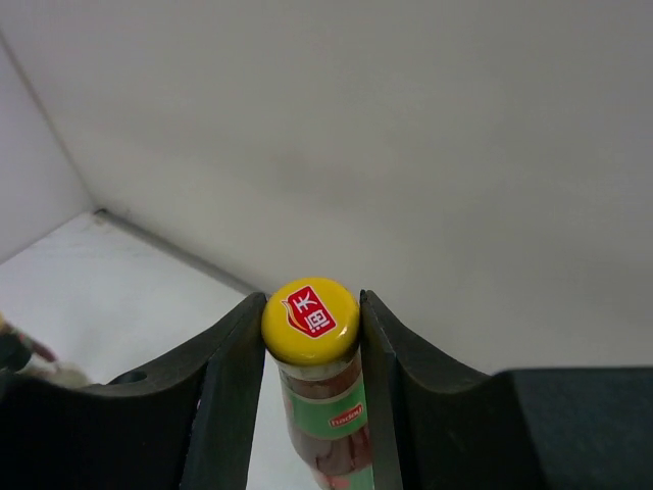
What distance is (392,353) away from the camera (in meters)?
0.086

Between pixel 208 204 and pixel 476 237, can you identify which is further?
pixel 208 204

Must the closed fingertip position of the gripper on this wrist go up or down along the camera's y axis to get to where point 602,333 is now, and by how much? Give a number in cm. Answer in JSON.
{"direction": "down", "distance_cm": 6.6}

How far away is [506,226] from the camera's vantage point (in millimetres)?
380

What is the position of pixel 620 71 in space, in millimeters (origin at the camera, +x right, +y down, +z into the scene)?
(195, -117, 265)

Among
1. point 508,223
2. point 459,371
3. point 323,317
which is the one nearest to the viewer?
point 459,371

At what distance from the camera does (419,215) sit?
426 mm

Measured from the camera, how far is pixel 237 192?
1.857 ft

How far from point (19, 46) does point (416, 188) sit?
0.670 m

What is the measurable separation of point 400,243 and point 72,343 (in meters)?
0.521

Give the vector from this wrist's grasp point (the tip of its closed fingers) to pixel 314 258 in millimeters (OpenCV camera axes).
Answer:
(-14, -4, 417)

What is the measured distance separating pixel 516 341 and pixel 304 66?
1.242 feet

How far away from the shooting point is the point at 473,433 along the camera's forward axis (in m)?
0.039

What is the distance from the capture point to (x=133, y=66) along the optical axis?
519 mm

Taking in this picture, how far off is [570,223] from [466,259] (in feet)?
0.361

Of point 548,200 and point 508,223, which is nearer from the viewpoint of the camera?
point 548,200

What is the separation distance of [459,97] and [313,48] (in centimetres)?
14.2

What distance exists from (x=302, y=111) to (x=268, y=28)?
0.084 m

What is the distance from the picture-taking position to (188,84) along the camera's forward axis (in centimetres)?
48.6

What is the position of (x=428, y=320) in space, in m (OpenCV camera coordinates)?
(0.128, 0.093, 0.519)

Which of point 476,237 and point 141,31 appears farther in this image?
point 141,31

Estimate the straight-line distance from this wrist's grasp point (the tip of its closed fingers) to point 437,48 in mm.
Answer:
259

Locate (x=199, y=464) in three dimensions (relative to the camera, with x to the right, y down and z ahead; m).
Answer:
(-0.022, 0.037, 0.068)

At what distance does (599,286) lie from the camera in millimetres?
367

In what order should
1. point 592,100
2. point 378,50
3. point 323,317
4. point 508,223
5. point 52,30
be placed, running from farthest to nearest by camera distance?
point 52,30 > point 508,223 > point 378,50 > point 592,100 > point 323,317

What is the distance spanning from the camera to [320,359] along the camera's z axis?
118mm

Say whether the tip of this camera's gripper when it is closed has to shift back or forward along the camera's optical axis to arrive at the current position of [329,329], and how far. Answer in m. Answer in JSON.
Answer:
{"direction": "back", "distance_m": 0.028}
